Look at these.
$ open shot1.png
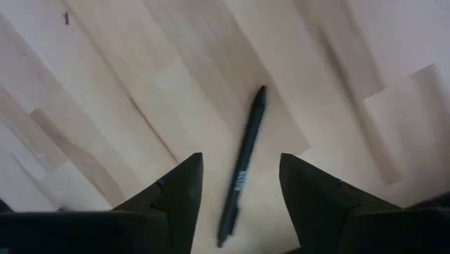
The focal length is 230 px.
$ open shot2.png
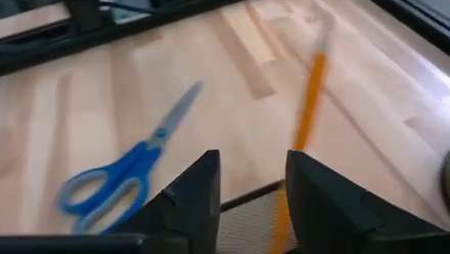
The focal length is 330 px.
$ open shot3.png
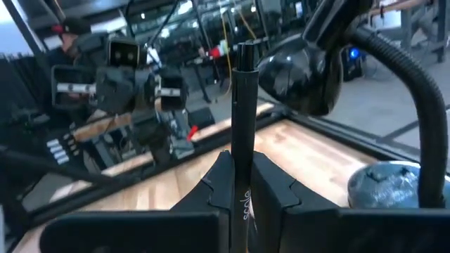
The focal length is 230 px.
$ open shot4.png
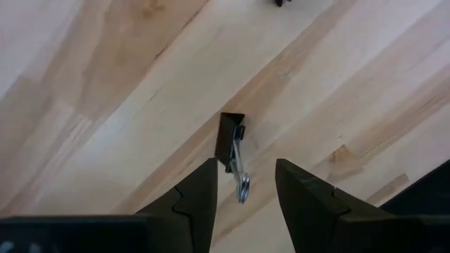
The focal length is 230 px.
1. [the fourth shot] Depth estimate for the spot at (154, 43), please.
Approximately 4.5 inches.
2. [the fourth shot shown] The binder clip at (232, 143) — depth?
It's roughly 5.4 inches from the lens.
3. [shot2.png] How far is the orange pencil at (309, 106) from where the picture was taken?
Approximately 12.8 inches.
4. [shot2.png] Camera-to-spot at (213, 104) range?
The spot at (213, 104) sits about 13.7 inches away.
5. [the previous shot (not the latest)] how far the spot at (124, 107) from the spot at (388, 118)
The distance is about 97.9 inches.
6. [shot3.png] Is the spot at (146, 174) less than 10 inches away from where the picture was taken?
no
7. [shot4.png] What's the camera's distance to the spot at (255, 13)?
I'd estimate 4.7 inches.
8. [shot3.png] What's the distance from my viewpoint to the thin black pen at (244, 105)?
Approximately 3.6 inches.
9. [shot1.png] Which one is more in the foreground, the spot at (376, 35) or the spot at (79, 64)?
The spot at (376, 35).
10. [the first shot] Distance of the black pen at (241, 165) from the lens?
6.9 inches.
